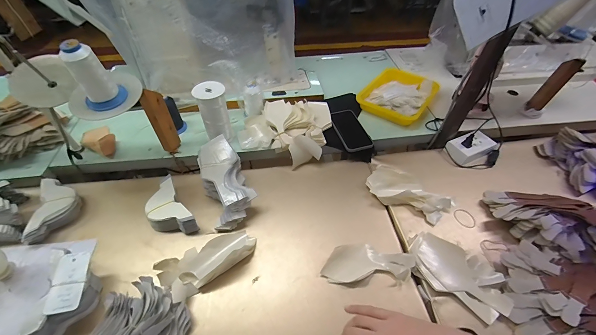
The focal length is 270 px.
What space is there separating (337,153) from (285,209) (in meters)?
0.22

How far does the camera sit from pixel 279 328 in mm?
495

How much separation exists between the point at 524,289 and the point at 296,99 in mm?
690

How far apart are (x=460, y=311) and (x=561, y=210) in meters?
0.33

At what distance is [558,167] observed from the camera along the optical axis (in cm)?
73.4

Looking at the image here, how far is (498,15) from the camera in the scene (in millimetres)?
546

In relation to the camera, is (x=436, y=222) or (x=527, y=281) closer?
(x=527, y=281)

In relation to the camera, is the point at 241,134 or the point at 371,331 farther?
the point at 241,134

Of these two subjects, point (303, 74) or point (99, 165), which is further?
point (303, 74)

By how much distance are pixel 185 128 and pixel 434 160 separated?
0.72 metres

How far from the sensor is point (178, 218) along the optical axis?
0.58 meters

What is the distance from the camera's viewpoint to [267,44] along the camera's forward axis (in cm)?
85.6

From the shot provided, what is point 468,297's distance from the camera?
0.51 meters

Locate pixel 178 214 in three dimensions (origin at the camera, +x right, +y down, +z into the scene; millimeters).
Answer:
(-260, 102, 590)

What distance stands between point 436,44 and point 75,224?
4.354 ft

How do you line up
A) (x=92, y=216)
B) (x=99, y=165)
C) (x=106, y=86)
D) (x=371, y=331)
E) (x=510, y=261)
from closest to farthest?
(x=371, y=331)
(x=106, y=86)
(x=510, y=261)
(x=92, y=216)
(x=99, y=165)

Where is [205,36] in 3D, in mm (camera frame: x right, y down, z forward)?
(-254, -362, 747)

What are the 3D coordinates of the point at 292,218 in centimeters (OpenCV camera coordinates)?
(-1.3, 11.9, 63.1)

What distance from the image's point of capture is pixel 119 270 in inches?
21.85

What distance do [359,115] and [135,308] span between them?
0.73 metres

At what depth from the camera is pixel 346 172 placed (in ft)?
2.36

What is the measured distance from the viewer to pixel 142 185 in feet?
2.23

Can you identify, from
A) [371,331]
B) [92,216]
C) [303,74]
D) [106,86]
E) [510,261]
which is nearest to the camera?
[371,331]
